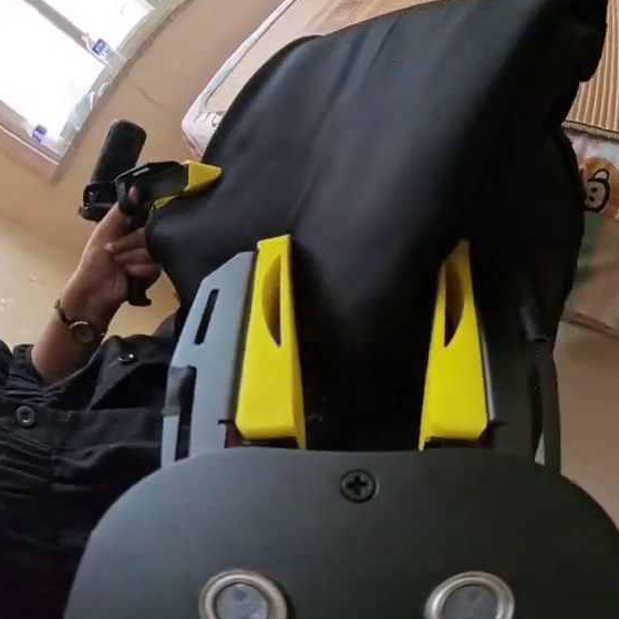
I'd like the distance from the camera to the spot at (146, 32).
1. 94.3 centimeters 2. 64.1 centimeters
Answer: 1
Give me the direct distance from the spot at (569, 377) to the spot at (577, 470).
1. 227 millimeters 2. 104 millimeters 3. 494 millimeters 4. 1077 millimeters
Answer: 1
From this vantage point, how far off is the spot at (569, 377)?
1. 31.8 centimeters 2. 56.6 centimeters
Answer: 2
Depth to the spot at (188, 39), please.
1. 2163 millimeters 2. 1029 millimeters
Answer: 2
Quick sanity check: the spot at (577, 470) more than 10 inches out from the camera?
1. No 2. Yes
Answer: 2
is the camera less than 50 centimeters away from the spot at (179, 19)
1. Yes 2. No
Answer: 2
